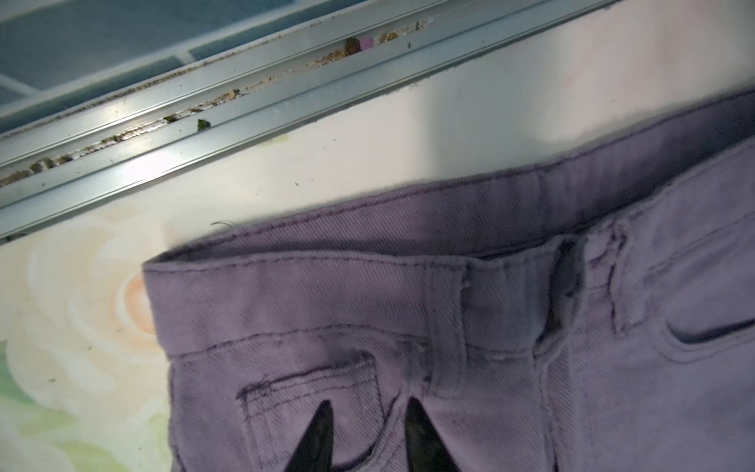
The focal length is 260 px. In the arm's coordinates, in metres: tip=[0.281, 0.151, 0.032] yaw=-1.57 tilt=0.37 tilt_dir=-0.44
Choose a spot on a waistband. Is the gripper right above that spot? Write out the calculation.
Waistband: at (428, 261)
Where the gripper would land: (359, 380)
Error right in the picture ≈ 0.028 m
Error up in the picture ≈ 0.046 m
Picture right, in the arm's axes = (cos(yaw), sin(yaw)) = (cos(-1.57), sin(-1.57)) = (0.001, -1.000)
Picture up, in the arm's axes = (-sin(yaw), cos(yaw)) = (1.000, 0.001)
Move = error right × picture right + error up × picture up = 0.028 × (0.001, -1.000) + 0.046 × (1.000, 0.001) = (0.046, -0.028) m
New position = tip + move = (0.281, 0.151) + (0.046, -0.028) = (0.327, 0.123) m
Distance to move = √(0.046² + (-0.028)²) = 0.054 m
Lined up (within 0.02 m)? 0.054 ≥ 0.02, so no
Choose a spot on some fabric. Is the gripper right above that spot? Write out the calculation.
Fabric: at (609, 353)
Where the gripper would land: (359, 380)
Error right in the picture ≈ 0.126 m
Error up in the picture ≈ 0.001 m
Picture right, in the arm's axes = (cos(yaw), sin(yaw)) = (cos(-1.57), sin(-1.57)) = (0.001, -1.000)
Picture up, in the arm's axes = (-sin(yaw), cos(yaw)) = (1.000, 0.001)
Move = error right × picture right + error up × picture up = 0.126 × (0.001, -1.000) + 0.001 × (1.000, 0.001) = (0.001, -0.126) m
New position = tip + move = (0.281, 0.151) + (0.001, -0.126) = (0.282, 0.025) m
Distance to move = √(0.001² + (-0.126)²) = 0.126 m
Lined up (within 0.02 m)? 0.126 ≥ 0.02, so no
